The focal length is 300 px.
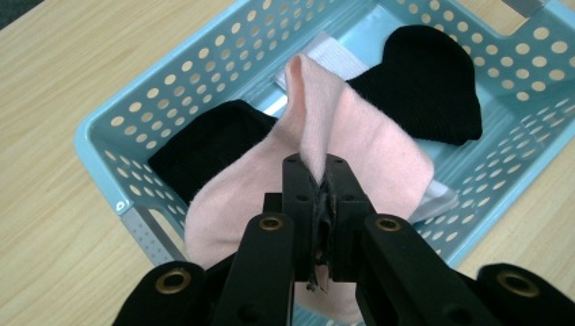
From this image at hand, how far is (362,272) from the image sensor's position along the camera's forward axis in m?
0.08

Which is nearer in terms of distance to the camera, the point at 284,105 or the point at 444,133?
the point at 444,133

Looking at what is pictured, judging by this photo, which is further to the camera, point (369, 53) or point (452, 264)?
point (369, 53)

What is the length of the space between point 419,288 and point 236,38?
0.706 feet

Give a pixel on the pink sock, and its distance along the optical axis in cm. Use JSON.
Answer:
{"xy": [353, 146], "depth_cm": 14.8}

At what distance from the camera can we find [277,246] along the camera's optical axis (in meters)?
0.06

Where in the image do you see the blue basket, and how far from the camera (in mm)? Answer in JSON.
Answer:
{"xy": [115, 122], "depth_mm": 197}

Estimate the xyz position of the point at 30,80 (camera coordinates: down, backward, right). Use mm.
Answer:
(-81, -286, -251)

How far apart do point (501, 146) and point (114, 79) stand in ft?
1.14

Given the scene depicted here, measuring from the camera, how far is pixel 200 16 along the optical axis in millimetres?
298

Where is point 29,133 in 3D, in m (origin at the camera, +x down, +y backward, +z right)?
(-0.027, -0.272, -0.241)

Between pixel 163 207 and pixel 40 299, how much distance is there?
146 mm

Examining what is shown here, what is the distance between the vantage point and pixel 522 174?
168 millimetres

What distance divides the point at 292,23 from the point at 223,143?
0.12m

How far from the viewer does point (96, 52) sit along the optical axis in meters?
0.29

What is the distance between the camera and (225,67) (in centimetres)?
23.6

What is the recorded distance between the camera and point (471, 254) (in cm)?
23.9

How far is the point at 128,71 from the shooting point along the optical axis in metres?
0.28

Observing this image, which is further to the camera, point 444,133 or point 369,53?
point 369,53
